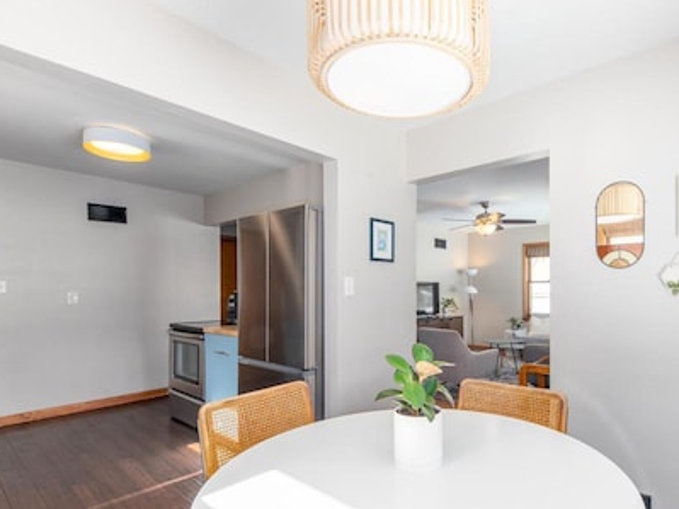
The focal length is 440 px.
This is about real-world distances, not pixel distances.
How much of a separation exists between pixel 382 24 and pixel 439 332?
3995 millimetres

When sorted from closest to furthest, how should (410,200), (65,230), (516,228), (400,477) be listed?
(400,477) < (410,200) < (65,230) < (516,228)

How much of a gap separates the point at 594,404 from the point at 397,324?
1.39m

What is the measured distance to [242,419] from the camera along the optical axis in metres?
1.54

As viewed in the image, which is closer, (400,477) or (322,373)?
(400,477)

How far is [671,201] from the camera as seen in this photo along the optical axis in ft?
6.07

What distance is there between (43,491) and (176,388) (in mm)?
1382

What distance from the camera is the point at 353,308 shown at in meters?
2.81

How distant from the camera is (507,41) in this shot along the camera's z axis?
207cm

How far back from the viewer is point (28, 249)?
4.49 m

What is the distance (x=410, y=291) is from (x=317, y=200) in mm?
1088

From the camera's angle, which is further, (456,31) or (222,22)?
(222,22)

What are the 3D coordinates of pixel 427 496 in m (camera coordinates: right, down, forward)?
(0.20, 0.54, 0.91)

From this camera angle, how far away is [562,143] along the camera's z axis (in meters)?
2.30

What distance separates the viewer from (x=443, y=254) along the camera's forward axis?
316 inches

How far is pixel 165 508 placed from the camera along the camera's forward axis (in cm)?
247

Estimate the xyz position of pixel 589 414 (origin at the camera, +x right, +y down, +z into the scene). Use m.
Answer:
(1.33, 0.85, 2.06)

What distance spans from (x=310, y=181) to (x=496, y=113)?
163 centimetres

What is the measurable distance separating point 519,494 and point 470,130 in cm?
237

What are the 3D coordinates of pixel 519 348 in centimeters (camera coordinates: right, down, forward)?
(269, 139, 602)

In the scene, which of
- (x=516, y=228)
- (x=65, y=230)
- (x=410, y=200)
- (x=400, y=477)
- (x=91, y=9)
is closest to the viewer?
(x=400, y=477)

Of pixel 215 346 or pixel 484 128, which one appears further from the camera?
pixel 215 346

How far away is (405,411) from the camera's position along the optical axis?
1.10m
